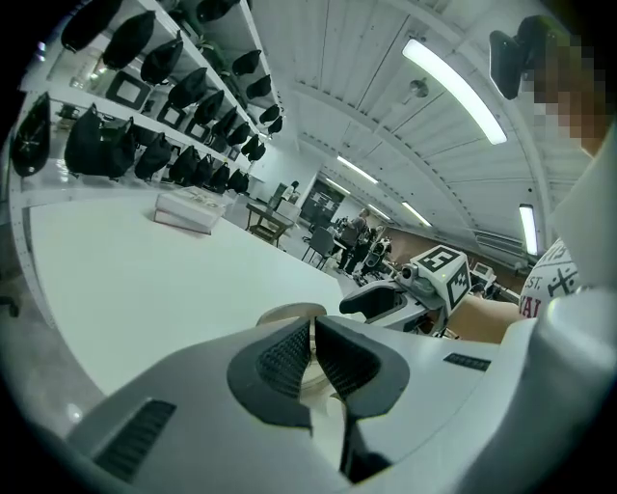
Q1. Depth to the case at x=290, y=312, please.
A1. ~21.7 cm

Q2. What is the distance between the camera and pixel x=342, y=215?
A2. ~438.9 cm

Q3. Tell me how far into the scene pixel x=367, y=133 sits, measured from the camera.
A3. ~231.8 cm

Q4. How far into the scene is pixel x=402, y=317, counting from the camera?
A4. ~14.9 cm

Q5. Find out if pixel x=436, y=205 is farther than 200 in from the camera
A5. No

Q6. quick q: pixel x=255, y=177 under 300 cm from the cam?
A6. No

